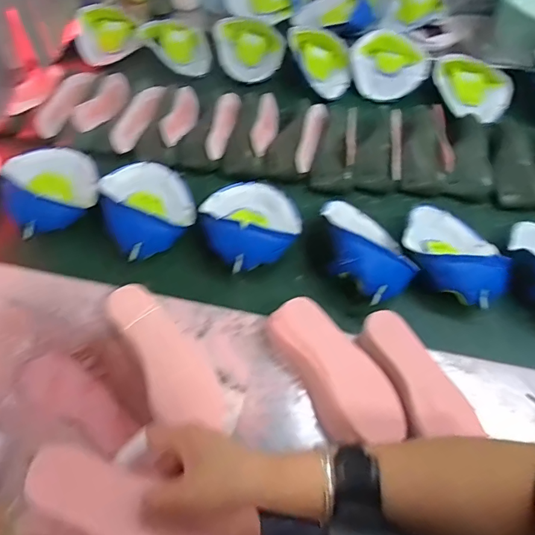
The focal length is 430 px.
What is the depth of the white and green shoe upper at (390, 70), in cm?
102.4
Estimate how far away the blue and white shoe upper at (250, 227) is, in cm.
73.1
